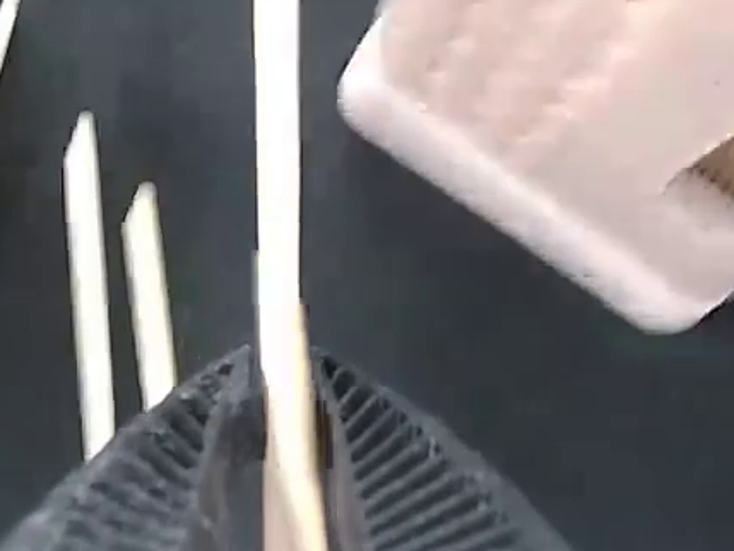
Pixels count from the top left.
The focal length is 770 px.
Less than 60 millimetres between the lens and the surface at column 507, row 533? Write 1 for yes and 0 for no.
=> 0
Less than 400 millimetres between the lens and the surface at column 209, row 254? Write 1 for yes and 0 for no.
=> 1
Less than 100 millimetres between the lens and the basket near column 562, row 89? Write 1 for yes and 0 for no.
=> 0
